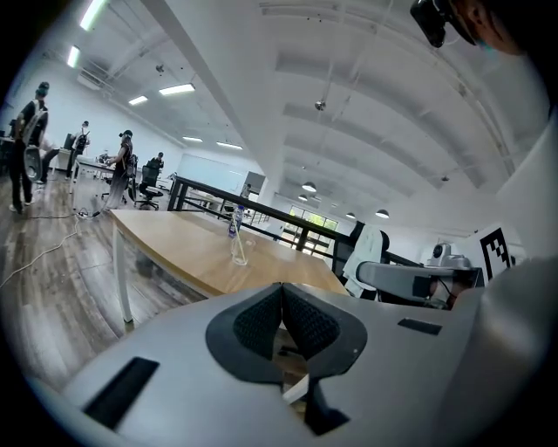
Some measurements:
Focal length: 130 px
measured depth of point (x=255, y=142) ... 2.68 meters.
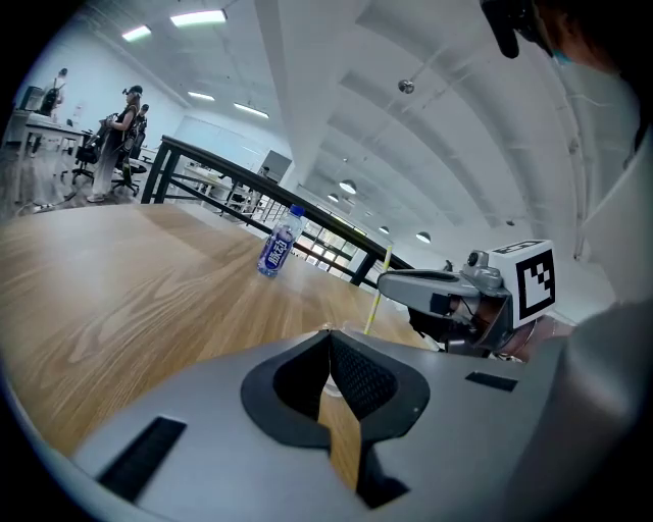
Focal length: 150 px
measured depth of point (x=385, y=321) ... 0.57 meters.
